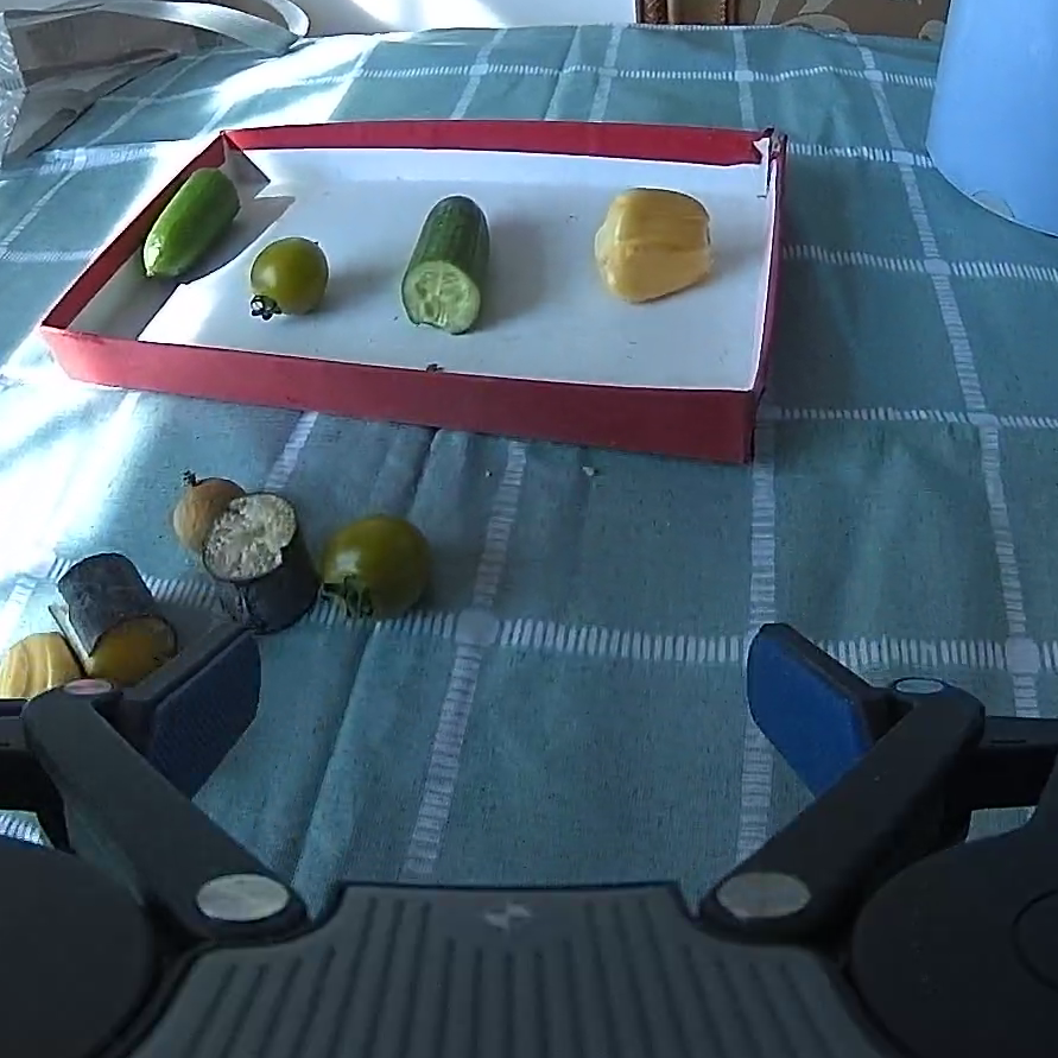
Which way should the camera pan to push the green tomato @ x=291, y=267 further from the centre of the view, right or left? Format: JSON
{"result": "right"}
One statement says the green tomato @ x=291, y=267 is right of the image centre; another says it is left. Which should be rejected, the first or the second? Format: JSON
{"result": "the first"}
